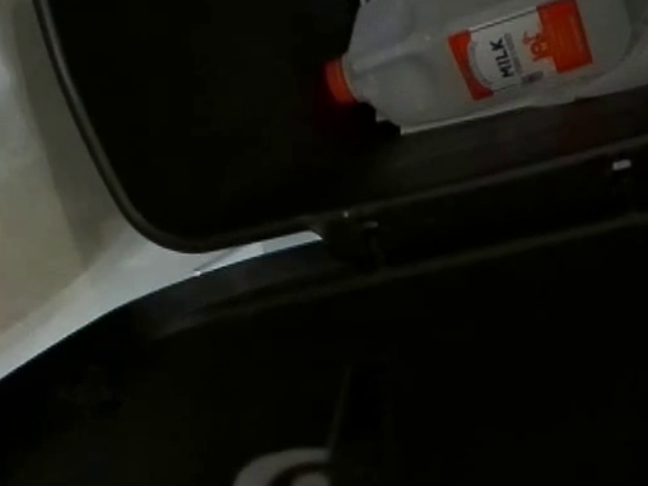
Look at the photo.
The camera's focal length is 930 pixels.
Q: From the camera's point of view, is the milk jug at column 494, row 42 or pixel column 55, row 222 farther away?
A: The milk jug at column 494, row 42 is farther.
Q: Tell me how far into the scene pixel column 506, row 74 sits, measured from the camera. Answer in cm.
A: Somewhere near 75.4 centimetres.
Q: Estimate the camera's range to pixel column 73, row 26. Answer in cm.
A: Roughly 51.8 centimetres.
